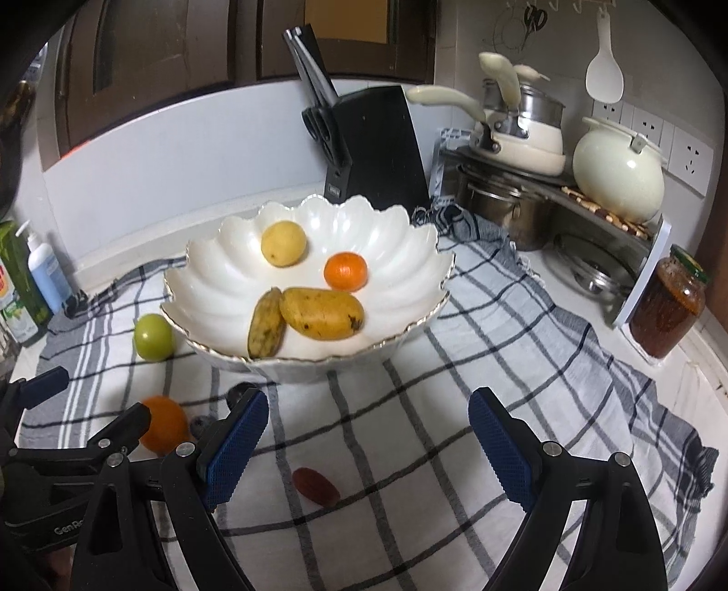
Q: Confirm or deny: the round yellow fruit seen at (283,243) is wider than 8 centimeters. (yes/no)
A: no
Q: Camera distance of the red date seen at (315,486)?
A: 15.1 centimeters
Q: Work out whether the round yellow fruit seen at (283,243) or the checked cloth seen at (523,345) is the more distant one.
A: the round yellow fruit
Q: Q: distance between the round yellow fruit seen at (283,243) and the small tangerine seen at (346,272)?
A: 8.8 centimeters
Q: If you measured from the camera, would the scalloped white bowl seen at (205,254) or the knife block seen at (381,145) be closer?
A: the scalloped white bowl
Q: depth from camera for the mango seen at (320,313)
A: 23.1 centimeters
